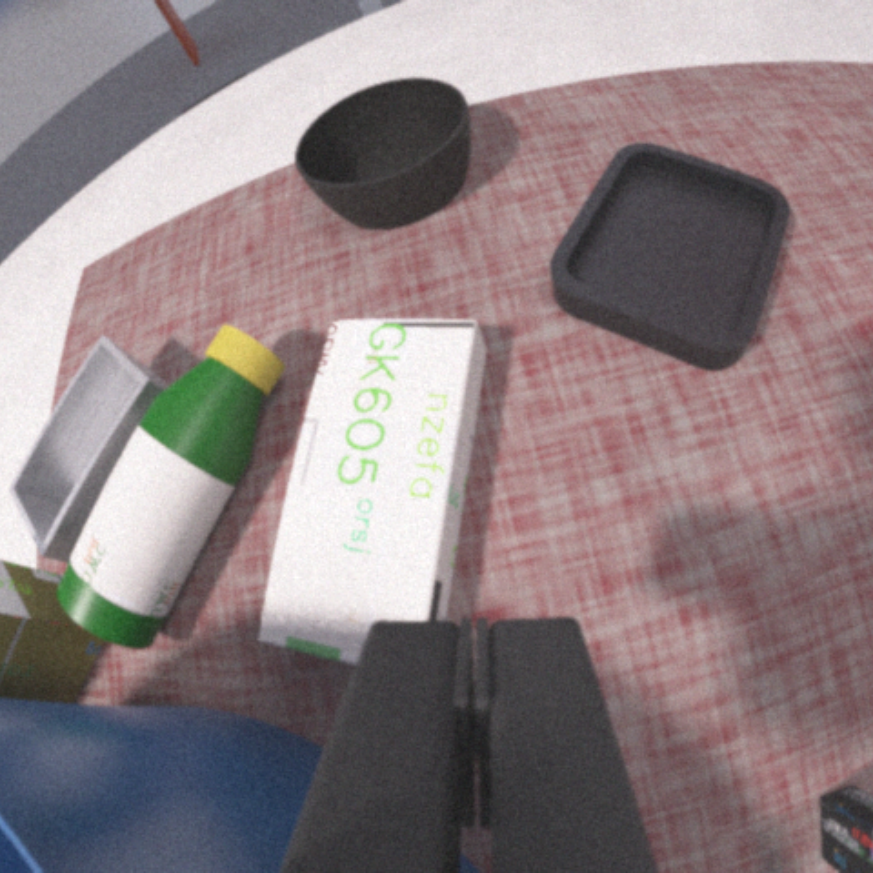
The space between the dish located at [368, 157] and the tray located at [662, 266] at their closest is 58 mm.
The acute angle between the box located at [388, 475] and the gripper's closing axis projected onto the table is 81 degrees.
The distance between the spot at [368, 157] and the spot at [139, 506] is 203 mm.
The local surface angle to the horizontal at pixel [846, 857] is 90 degrees.
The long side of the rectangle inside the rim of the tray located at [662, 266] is 82 mm.
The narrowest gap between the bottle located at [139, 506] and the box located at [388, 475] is 18 mm.
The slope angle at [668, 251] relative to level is 0 degrees.
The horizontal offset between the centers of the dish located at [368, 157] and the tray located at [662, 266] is 137 mm.
